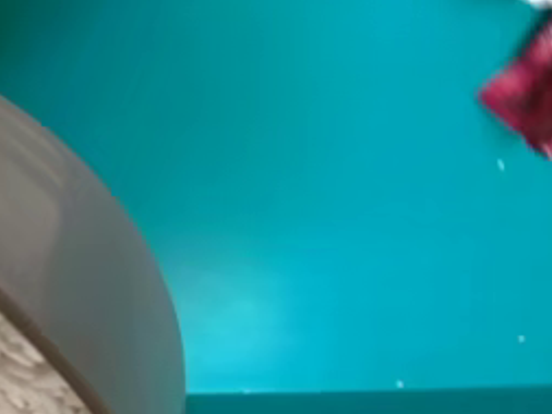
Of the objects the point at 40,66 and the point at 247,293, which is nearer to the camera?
the point at 40,66

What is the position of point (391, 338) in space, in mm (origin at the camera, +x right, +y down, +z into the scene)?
(41, 48, 264)

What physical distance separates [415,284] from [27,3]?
0.158 meters

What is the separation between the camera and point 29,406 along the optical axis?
4.37 inches

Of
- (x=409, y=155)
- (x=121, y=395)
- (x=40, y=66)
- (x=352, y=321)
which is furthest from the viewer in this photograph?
(x=352, y=321)

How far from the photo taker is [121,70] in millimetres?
212

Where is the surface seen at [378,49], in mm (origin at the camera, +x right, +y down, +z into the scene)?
(30, -48, 222)

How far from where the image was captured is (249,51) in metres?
0.216

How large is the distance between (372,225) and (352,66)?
5.4 centimetres

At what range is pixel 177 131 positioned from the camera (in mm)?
222

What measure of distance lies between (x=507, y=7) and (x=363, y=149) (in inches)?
2.30

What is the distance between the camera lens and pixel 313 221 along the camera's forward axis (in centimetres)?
24.1

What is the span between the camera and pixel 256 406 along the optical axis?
26.1cm

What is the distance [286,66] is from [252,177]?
37 mm

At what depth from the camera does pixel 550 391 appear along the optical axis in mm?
282

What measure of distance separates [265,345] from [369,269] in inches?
1.82

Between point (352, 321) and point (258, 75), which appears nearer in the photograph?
point (258, 75)

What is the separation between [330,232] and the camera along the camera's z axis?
244 millimetres

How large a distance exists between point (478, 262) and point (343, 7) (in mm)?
102

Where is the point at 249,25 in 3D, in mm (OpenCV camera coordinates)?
(-8, -54, 214)

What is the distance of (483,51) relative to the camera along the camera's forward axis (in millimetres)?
228

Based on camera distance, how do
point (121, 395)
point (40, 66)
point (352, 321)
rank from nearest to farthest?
point (121, 395)
point (40, 66)
point (352, 321)

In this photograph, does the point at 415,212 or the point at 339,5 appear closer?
the point at 339,5
